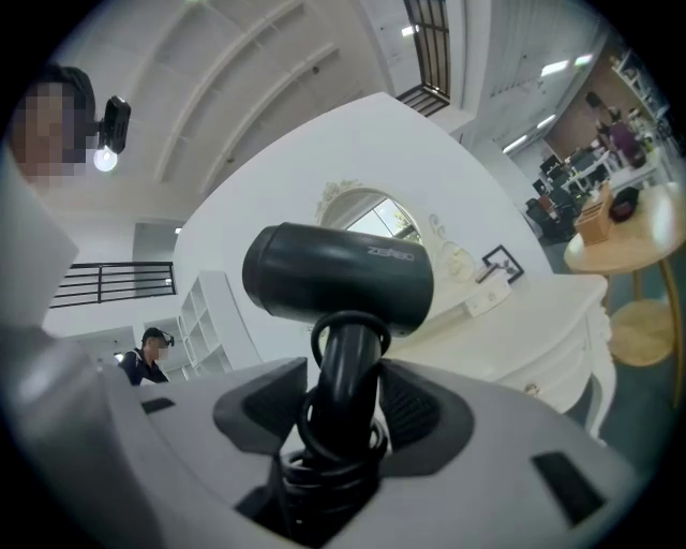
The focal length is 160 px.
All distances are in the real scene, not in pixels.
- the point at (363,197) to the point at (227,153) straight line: 4.740 m
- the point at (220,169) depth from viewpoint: 3.156 m
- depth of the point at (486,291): 0.436 m
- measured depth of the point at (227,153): 3.059 m
